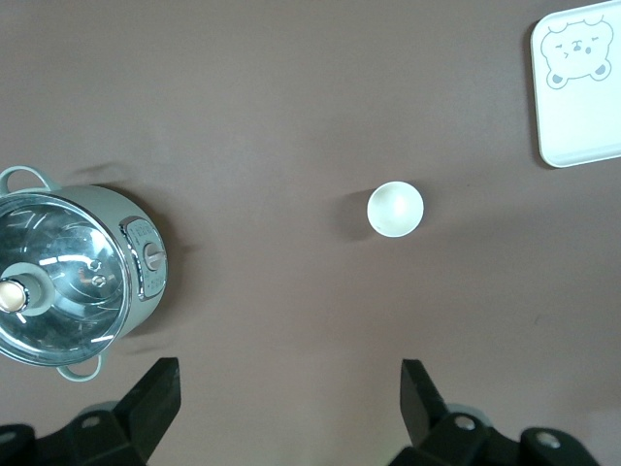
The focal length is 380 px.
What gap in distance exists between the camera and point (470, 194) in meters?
0.59

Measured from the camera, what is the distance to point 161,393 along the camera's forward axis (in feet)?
0.45

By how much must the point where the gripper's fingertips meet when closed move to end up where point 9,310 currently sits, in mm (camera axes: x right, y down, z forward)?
(-353, 25, 281)

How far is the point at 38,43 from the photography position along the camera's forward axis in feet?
1.89

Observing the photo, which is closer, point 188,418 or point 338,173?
point 338,173

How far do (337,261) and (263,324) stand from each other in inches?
6.58

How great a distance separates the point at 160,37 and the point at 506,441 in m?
0.65

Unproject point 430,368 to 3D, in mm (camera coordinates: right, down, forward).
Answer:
(201, 226, 646)

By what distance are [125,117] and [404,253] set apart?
19.47 inches

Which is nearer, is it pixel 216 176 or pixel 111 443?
pixel 111 443

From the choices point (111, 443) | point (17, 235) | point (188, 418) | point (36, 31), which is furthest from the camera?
point (188, 418)

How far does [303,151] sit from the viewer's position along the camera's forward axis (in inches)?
23.25

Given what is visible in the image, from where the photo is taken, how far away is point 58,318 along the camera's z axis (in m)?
0.53

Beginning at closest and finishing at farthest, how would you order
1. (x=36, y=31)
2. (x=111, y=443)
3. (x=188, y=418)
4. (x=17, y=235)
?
(x=111, y=443) < (x=17, y=235) < (x=36, y=31) < (x=188, y=418)

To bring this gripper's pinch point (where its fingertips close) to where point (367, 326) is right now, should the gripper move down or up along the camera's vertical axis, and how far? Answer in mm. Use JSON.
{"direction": "down", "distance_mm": 89}

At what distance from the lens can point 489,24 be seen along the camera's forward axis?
0.55m

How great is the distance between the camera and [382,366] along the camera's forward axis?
0.65m

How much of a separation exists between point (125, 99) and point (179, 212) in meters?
0.19

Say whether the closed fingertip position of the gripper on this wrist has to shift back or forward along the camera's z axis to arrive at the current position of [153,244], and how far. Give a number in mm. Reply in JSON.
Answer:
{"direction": "forward", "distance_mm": 386}

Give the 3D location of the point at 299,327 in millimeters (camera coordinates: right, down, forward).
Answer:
(-24, 154, 641)

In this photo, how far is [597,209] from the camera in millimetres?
592

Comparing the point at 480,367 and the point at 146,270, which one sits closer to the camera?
the point at 146,270

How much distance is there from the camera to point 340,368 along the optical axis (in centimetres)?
65.1

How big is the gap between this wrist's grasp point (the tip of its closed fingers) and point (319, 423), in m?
0.58

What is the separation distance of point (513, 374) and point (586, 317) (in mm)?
152

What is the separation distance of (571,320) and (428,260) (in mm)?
265

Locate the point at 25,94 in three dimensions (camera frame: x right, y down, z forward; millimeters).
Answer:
(-454, -225, 588)
